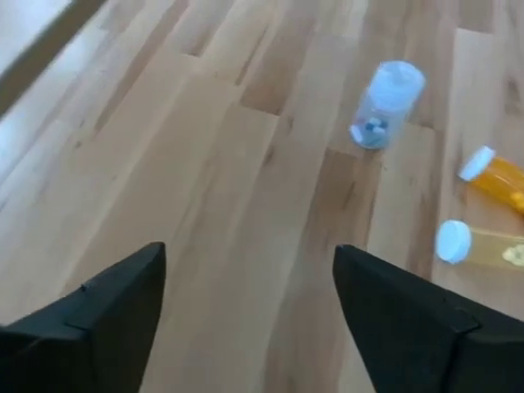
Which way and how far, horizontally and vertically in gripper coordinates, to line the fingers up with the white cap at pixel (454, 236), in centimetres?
right: 13.6 cm, then down: 4.3 cm
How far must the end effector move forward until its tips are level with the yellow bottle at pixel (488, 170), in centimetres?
around 14.2 cm
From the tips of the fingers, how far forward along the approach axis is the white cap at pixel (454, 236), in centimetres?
around 10.6 cm
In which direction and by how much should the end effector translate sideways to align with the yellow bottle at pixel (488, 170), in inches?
right: 6.9 in
